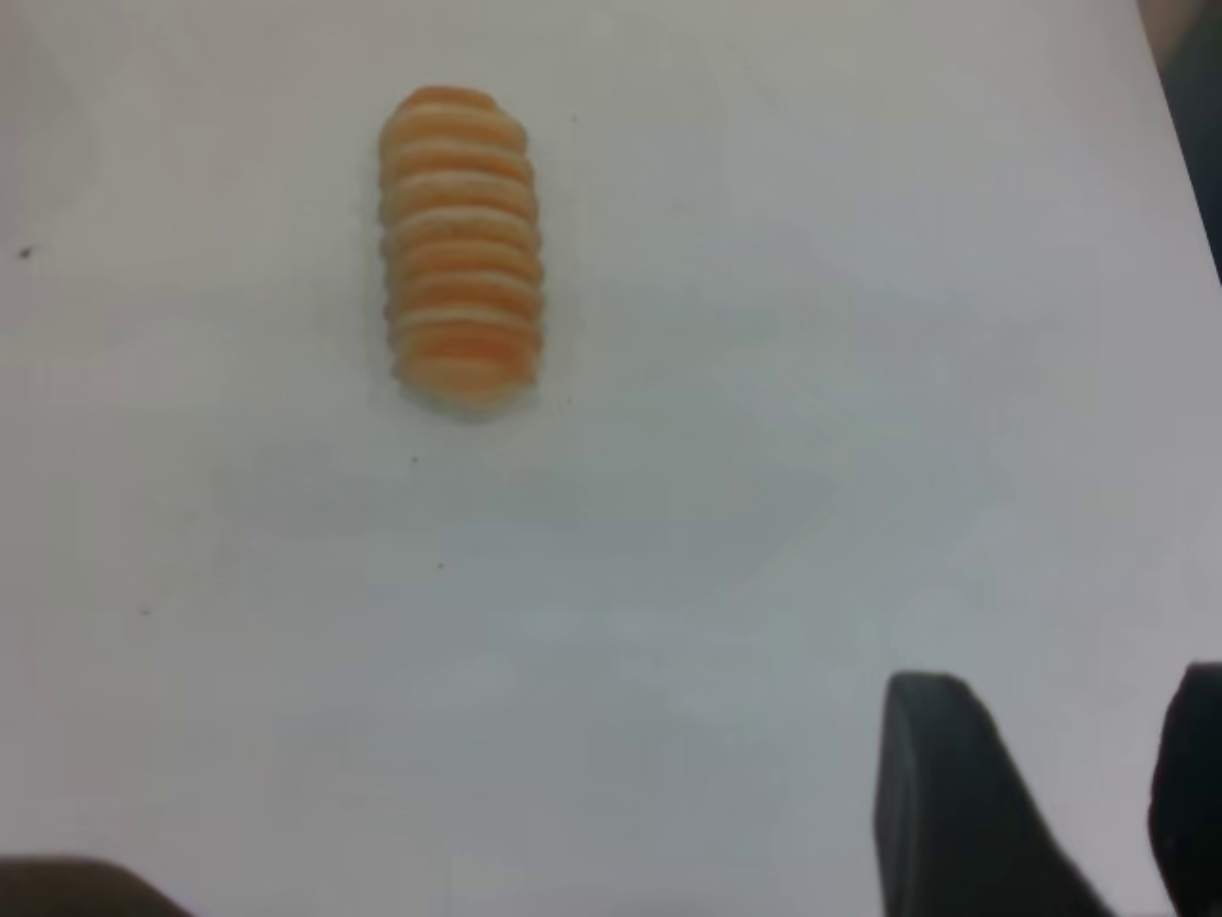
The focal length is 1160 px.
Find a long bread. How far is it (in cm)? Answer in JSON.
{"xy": [459, 249], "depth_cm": 44.7}
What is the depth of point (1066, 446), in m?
0.47
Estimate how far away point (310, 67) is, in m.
0.54
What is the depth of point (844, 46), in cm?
55.7
